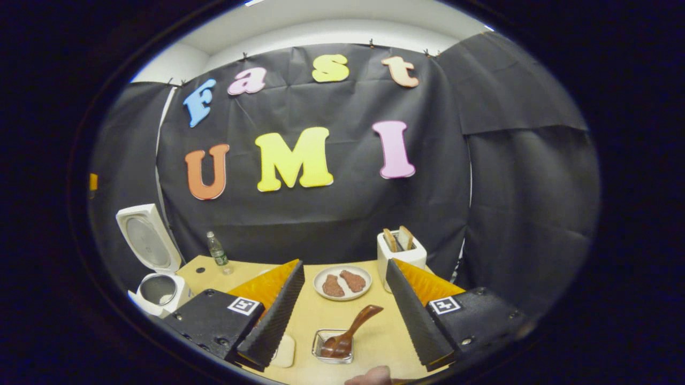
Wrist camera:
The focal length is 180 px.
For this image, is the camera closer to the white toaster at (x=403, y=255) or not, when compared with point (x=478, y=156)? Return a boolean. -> true
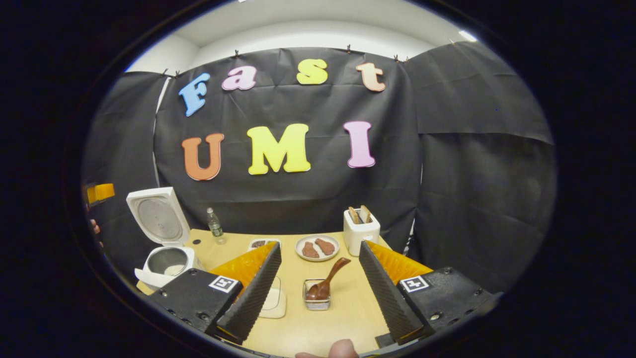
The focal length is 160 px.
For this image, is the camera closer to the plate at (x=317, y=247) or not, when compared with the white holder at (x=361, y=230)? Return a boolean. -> false
